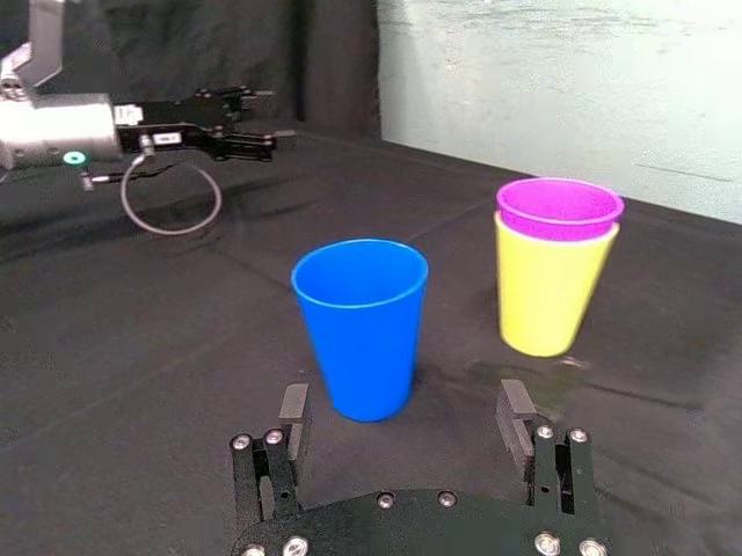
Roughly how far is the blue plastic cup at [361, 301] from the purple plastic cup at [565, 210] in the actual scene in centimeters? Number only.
13.5
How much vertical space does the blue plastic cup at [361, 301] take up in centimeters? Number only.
8.2
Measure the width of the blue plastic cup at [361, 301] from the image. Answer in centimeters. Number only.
5.5
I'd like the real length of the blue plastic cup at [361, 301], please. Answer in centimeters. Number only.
9.3
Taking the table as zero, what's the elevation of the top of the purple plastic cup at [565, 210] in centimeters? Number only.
9.4
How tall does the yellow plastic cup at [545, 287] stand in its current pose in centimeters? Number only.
8.1
